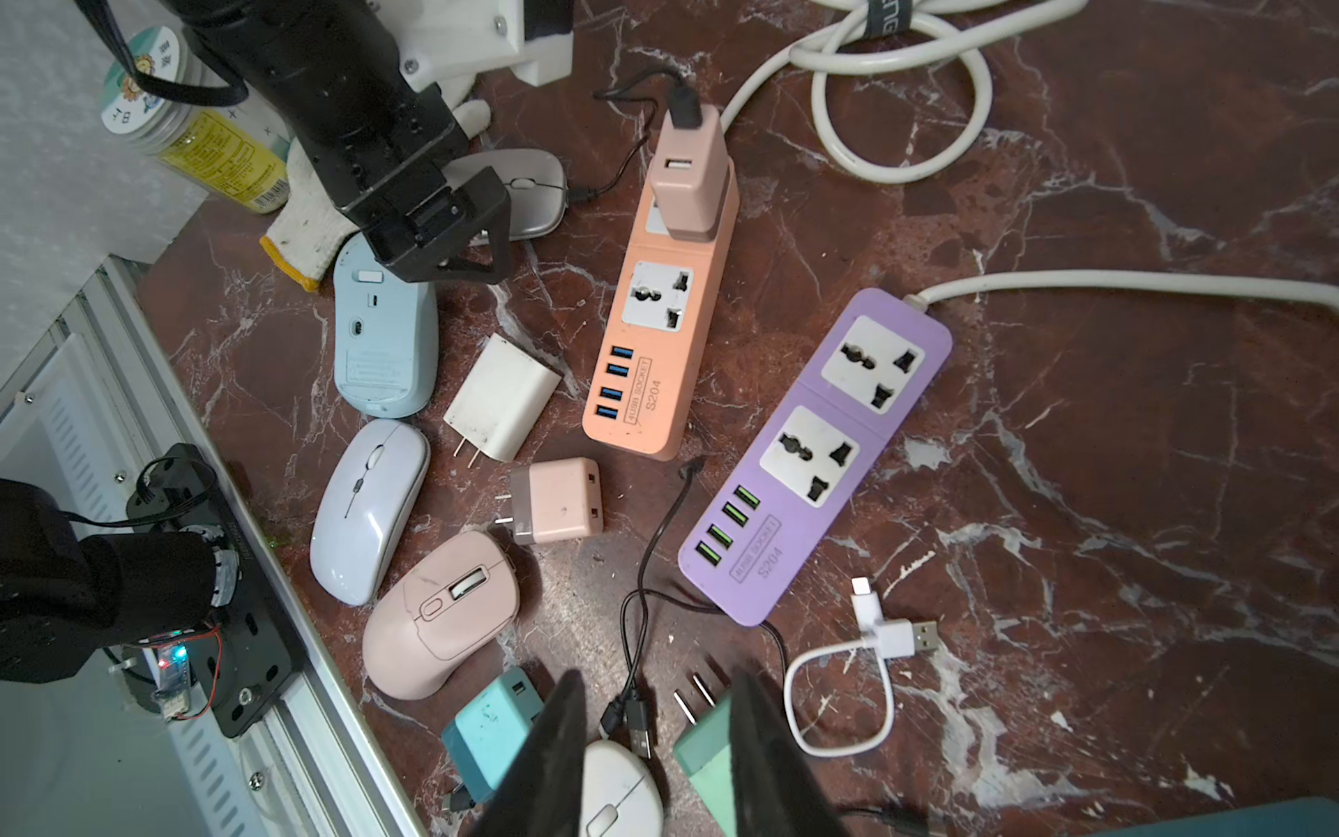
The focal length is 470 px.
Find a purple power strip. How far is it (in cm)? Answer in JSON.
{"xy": [820, 443], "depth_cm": 22.1}
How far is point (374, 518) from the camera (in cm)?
28.8
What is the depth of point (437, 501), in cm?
30.6
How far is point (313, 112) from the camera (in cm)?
19.4
